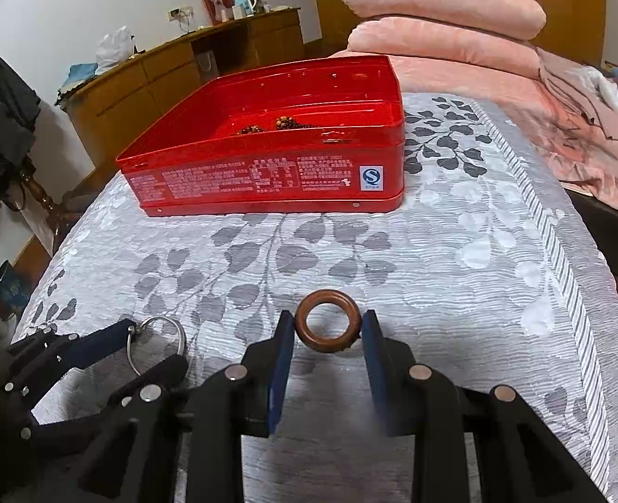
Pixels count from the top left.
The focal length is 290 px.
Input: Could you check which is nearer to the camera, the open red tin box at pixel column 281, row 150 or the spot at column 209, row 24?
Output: open red tin box at pixel column 281, row 150
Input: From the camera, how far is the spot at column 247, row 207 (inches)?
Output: 8.7
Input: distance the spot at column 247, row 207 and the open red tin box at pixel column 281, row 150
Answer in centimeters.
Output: 6.2
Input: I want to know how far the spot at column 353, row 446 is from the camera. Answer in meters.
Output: 0.106
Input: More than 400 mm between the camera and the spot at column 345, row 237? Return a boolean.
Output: False
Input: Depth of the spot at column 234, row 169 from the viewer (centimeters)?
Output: 19.3
